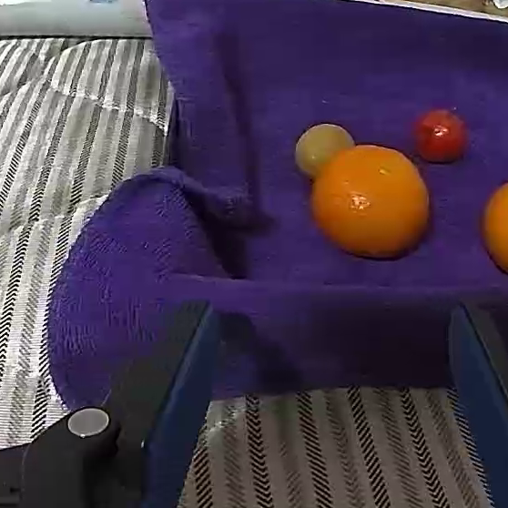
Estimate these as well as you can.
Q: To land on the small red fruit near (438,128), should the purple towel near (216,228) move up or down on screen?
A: up
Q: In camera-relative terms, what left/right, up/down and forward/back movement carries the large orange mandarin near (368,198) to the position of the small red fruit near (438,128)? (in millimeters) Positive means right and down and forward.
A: [35, -28, 60]
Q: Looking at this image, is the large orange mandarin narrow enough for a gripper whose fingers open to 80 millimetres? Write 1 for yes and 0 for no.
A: 1
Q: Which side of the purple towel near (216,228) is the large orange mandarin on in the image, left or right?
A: right
